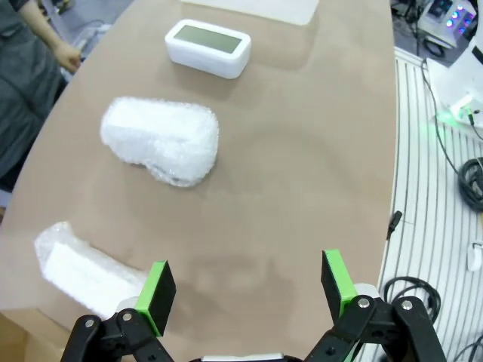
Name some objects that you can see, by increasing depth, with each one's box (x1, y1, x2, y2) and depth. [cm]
1. bubble-wrapped white package: [34, 222, 146, 319]; 25.1 cm
2. bubble-wrapped white package: [100, 97, 219, 187]; 29.9 cm
3. white electronic device: [165, 20, 251, 79]; 38.8 cm
4. coiled black cable: [383, 276, 441, 324]; 43.2 cm
5. coiled black cable: [420, 60, 483, 213]; 52.0 cm
6. coiled black cable: [423, 38, 445, 58]; 175.7 cm

